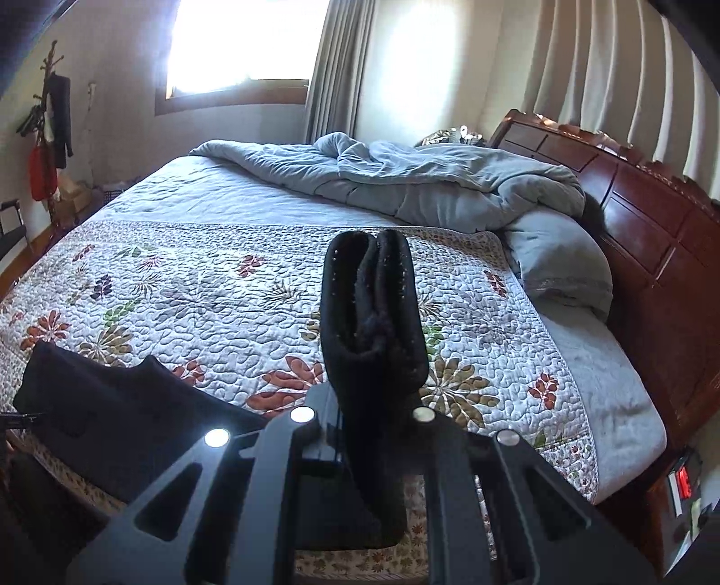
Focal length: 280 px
Q: Find the distance between point (335, 426) and the camera. Measure in m.
A: 0.079 m
Q: which is nearer, point (293, 87) or point (327, 141)
A: Point (327, 141)
Q: Along the viewing direction, how far away is point (218, 123) in m?
A: 1.625 m
Q: Can you tell how far point (417, 499) is from the camera in m?
A: 0.259 m
Q: Any idea how far point (218, 123) is from point (335, 426) in m?
A: 2.340 m
Q: How much distance separates the camera from point (232, 265) in m?
A: 0.578 m
